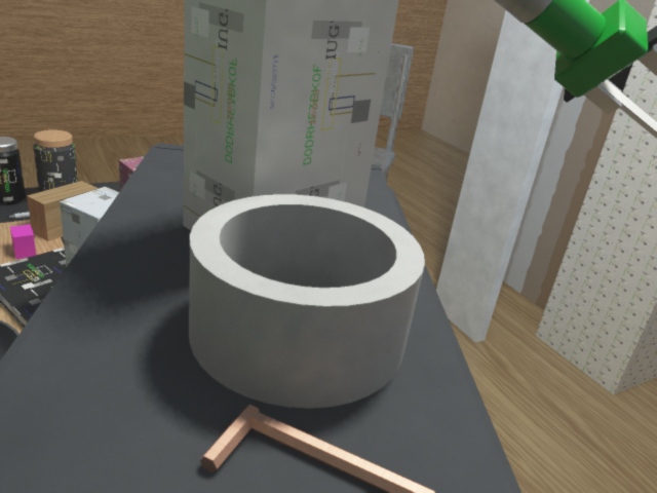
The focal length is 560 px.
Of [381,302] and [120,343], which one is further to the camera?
[120,343]

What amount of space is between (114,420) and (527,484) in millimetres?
1439

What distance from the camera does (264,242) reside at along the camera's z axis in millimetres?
278

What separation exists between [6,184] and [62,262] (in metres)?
0.278

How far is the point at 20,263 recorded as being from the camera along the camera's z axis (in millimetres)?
862

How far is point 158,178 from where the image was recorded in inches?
15.98

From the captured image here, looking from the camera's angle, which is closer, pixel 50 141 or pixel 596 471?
pixel 50 141

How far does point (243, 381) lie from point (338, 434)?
0.042 meters

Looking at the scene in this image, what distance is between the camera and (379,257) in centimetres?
26.5

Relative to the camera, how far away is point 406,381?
0.242 m

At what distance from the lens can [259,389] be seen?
0.218 meters

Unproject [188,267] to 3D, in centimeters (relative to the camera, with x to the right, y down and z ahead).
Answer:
(-7.5, 1.1, 30.2)

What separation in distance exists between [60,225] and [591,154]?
1666 mm

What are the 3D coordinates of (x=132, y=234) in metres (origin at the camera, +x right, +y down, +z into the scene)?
(-0.113, -0.007, 0.327)

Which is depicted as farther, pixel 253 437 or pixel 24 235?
pixel 24 235

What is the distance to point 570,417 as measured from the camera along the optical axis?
164.9cm

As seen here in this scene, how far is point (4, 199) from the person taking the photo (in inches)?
41.39
